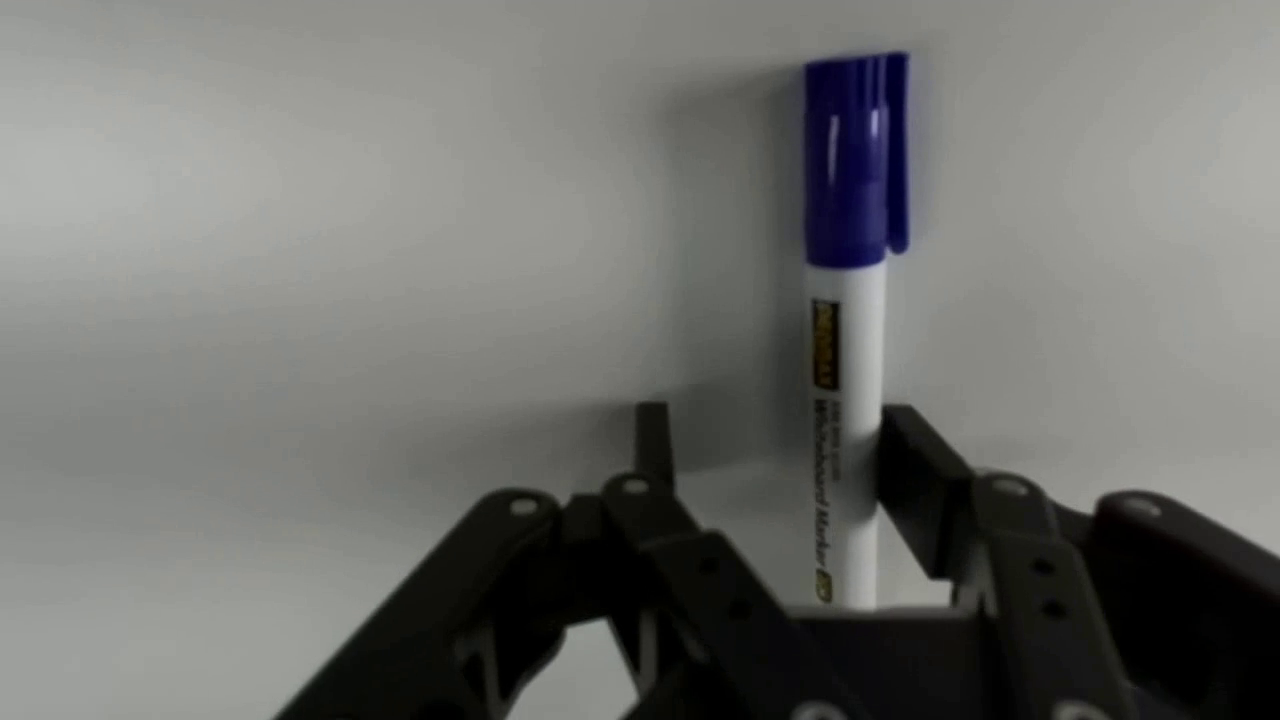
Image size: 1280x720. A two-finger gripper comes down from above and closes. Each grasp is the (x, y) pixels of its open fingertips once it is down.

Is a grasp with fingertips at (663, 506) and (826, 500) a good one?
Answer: No

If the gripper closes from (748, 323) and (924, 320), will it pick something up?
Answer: Yes

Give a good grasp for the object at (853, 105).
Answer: [[749, 362], [928, 352]]

